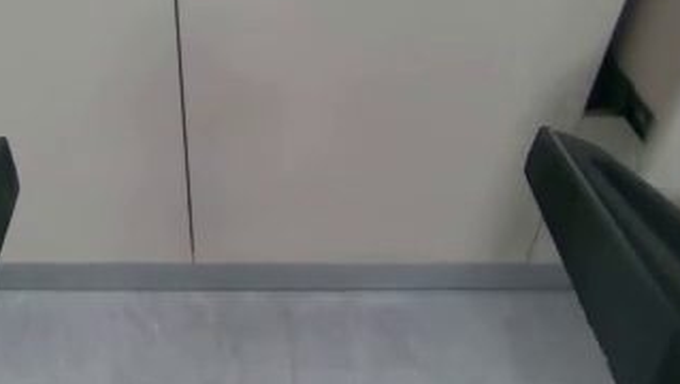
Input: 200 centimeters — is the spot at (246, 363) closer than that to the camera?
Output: Yes.
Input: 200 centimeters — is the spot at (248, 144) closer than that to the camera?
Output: Yes.
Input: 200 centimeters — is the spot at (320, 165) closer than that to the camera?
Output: Yes.
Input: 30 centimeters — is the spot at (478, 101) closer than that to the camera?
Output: No.
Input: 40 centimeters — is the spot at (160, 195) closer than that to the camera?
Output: No.
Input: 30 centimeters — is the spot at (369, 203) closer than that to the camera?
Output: No.
